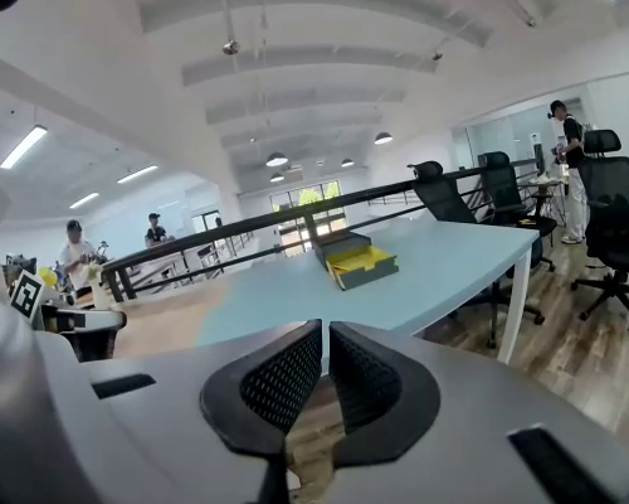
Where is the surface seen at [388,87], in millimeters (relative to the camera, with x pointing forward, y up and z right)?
(3662, 4257, 1897)

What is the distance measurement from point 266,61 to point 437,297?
4.185 metres

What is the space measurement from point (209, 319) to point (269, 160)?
4.261 meters

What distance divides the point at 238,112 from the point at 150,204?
11.250 ft

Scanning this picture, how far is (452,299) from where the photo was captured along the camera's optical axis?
0.366 metres

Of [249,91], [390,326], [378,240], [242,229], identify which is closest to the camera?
[390,326]

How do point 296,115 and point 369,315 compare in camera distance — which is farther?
point 296,115

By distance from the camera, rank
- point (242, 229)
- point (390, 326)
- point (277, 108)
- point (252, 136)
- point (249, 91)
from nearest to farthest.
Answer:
point (390, 326) → point (242, 229) → point (249, 91) → point (277, 108) → point (252, 136)

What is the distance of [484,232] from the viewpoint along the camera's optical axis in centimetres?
61.6

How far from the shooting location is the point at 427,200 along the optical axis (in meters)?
1.067

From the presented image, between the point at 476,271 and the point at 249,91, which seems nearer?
the point at 476,271

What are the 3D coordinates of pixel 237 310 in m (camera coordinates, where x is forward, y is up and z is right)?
(0.599, -0.194, -0.252)

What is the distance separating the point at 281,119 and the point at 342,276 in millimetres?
5196

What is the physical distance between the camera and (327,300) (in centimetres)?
52.1

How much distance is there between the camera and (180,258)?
2.249 meters

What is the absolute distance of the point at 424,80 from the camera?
328.5 centimetres

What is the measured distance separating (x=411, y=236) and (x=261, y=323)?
0.756m

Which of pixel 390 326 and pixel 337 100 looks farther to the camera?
pixel 337 100

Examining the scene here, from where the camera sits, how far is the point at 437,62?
2.672m

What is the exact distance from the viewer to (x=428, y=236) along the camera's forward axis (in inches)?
30.57

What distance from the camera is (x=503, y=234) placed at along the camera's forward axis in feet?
1.729

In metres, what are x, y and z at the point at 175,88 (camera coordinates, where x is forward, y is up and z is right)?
(2.074, 2.575, -2.370)

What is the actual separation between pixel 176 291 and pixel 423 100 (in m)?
6.259
